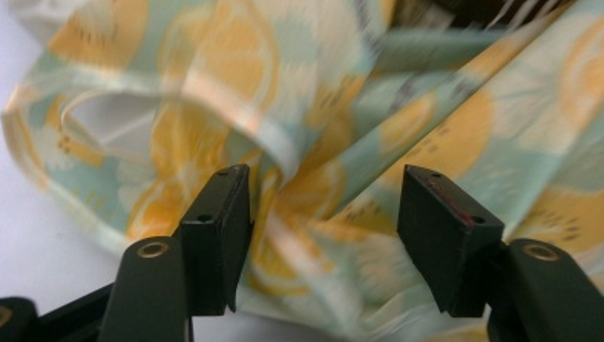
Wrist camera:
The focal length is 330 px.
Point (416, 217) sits 3in from the camera.
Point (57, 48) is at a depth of 4in.
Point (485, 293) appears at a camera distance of 3in.
